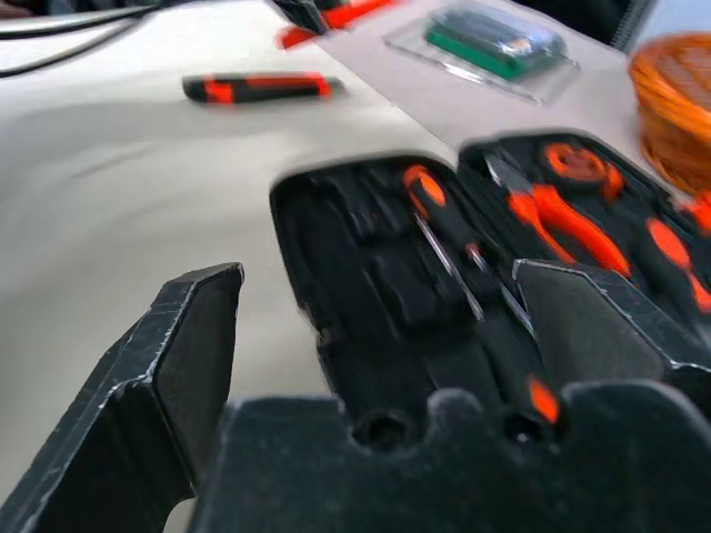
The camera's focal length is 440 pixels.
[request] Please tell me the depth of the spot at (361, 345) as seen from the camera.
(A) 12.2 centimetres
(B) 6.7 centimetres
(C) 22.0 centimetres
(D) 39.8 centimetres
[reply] C
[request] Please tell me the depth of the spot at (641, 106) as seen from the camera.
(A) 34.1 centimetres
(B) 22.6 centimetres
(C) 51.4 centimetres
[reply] A
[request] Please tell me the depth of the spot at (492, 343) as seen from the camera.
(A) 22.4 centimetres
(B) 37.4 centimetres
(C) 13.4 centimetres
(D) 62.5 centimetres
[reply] A
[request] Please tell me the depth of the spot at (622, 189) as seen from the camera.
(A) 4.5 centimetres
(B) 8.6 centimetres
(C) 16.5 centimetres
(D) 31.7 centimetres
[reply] D
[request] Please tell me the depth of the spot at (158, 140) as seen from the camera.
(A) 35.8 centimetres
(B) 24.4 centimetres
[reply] A
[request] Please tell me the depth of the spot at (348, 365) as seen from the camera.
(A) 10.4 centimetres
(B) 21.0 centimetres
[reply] B
